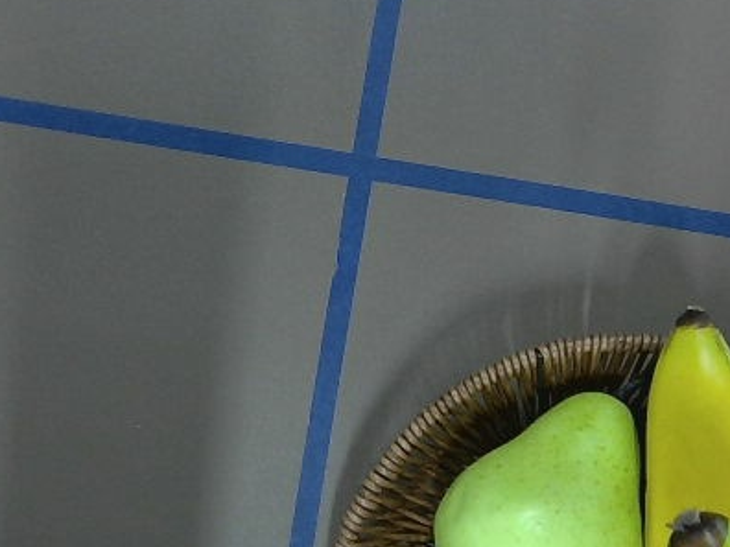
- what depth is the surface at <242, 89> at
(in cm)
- It's roughly 35.5 centimeters from the lens.
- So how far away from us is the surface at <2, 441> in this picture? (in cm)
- It's roughly 35.9 centimeters from the lens.
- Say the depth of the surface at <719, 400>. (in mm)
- Somewhere near 287 millimeters.
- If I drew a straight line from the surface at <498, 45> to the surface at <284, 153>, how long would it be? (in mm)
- Looks like 101 millimeters.
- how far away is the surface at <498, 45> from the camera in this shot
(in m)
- Roughly 0.356 meters from the viewpoint.
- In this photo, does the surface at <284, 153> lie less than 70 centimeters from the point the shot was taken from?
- Yes.
